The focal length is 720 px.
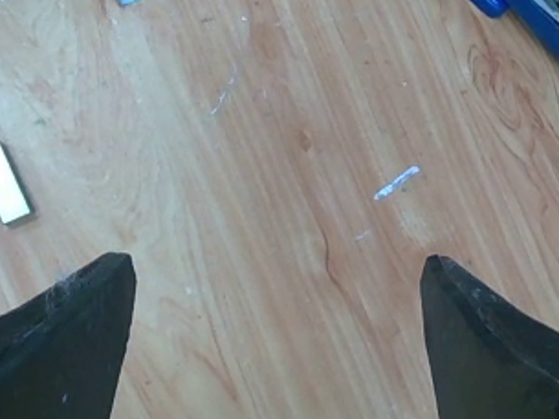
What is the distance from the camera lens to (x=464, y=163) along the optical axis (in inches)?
13.40

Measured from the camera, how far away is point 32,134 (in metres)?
0.311

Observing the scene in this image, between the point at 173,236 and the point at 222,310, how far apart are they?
1.53 inches

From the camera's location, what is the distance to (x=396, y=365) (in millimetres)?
326

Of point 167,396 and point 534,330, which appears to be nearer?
point 534,330

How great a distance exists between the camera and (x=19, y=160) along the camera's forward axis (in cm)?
30.9

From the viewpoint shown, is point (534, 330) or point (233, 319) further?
point (233, 319)

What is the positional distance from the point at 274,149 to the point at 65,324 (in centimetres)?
22.4

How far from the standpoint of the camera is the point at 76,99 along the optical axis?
31.5 cm

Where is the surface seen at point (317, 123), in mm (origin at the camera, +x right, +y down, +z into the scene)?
(18, -40, 331)

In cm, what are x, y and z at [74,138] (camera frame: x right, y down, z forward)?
(-8.9, -3.1, 31.4)

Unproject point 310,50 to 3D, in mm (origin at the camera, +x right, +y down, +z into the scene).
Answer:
(15, -75, 334)

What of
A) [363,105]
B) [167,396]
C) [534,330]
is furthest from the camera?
[363,105]

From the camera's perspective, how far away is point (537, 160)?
0.346 m

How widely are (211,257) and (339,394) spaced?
8.4 centimetres

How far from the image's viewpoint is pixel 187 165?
0.320 meters

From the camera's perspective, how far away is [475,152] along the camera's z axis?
0.342 metres

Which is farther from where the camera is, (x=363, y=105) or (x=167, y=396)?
(x=363, y=105)

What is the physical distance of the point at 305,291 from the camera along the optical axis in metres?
0.323

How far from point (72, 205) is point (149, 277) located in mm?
45

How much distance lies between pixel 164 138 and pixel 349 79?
0.298 ft

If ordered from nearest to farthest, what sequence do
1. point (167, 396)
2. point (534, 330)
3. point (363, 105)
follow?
point (534, 330) → point (167, 396) → point (363, 105)

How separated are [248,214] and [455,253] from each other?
0.099 m
